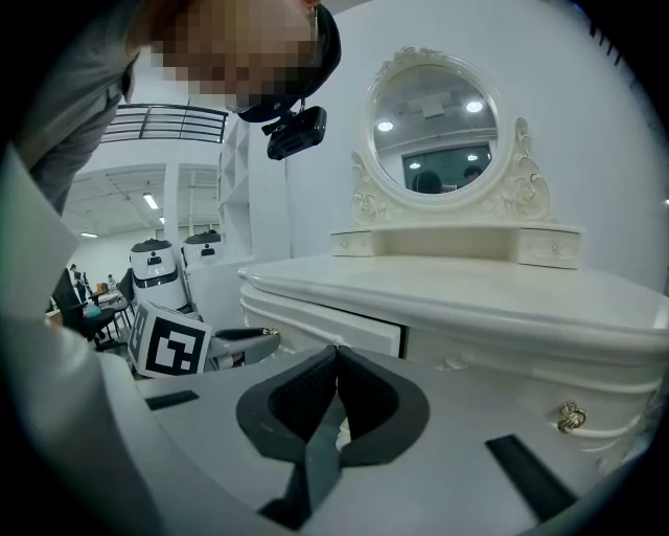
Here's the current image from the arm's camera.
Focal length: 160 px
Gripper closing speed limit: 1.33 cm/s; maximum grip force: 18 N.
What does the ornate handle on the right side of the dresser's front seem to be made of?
It seems to be made of brass-coloured metal.
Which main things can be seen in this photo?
A white dressing table, a mirror, a black-and-white marker cube, gripper jaws, a person, white robot-like machines, chairs and a railing
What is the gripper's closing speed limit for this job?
1.33 cm/s
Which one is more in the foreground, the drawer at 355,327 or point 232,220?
Weighing the drawer at 355,327 against point 232,220 for camera distance, the nearer is the drawer at 355,327.
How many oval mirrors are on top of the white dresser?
One
